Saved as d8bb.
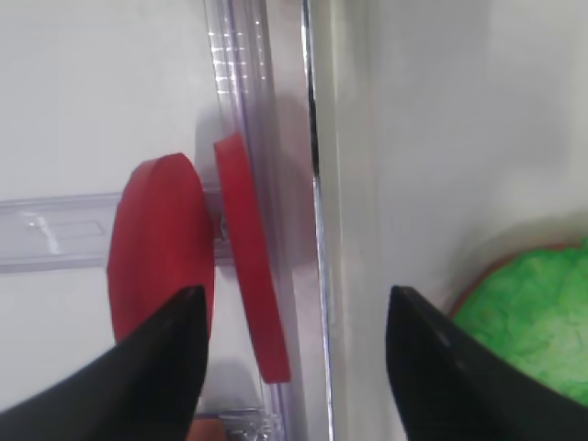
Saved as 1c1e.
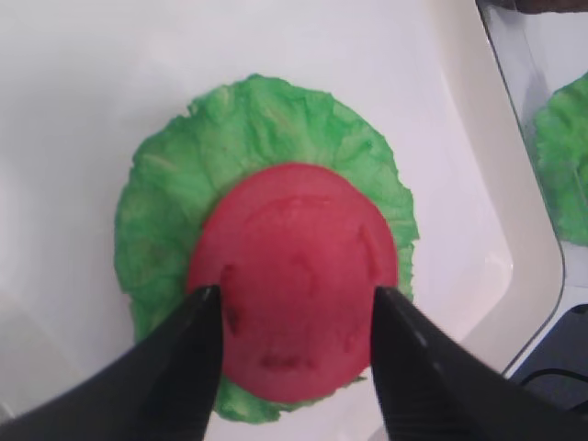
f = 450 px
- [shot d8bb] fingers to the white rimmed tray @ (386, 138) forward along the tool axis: 7cm
